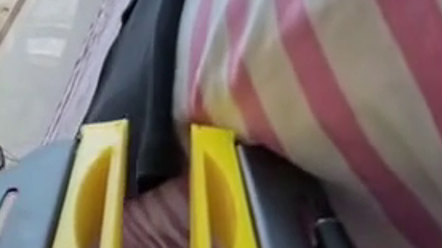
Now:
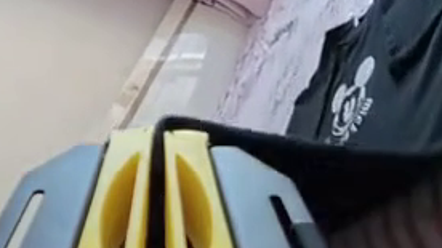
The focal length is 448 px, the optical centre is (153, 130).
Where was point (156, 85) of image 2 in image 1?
[30, 3]
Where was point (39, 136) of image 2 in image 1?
out of view
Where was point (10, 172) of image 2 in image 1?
out of view
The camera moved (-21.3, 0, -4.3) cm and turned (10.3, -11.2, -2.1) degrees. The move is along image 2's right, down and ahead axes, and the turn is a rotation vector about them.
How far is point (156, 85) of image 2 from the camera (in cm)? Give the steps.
Match in image 1: (30, 3)
Lens distortion: too large to triangulate
Depth by eye ≈ 270.6 cm
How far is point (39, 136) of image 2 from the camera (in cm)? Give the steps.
Match in image 1: out of view, so can't triangulate
Depth by eye ≈ 249.5 cm
